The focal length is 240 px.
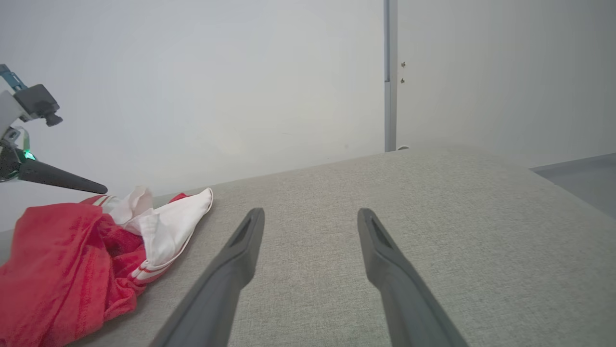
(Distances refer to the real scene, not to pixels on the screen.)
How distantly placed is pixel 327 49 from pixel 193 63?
0.279 m

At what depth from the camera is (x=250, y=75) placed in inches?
19.90

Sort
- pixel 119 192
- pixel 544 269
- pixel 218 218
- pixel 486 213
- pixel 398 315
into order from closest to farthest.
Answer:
pixel 398 315
pixel 544 269
pixel 486 213
pixel 218 218
pixel 119 192

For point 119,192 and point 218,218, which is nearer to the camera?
point 218,218

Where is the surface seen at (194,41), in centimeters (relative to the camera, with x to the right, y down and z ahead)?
(-22.5, -26.1, 46.7)

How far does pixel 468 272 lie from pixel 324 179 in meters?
0.218

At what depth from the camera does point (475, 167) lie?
13.54 inches

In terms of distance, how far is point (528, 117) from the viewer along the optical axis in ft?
2.233

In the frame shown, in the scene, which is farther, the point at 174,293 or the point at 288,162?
the point at 288,162

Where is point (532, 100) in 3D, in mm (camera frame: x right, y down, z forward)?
(643, -207, 659)

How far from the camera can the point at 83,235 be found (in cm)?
21.2

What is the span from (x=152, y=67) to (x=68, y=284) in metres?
0.440

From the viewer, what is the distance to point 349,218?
0.278 m

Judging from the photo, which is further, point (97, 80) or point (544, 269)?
point (97, 80)

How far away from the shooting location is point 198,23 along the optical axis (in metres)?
0.455

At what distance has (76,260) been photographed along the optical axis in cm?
19.7

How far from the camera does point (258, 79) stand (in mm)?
511

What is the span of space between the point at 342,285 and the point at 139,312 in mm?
190

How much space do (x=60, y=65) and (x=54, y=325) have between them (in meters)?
0.532

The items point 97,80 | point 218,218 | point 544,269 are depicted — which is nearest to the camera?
point 544,269

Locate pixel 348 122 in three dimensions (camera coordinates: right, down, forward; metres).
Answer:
(0.099, -0.123, 0.575)

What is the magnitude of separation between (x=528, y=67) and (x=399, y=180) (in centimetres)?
61.4

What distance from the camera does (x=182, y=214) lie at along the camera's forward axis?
30.7cm
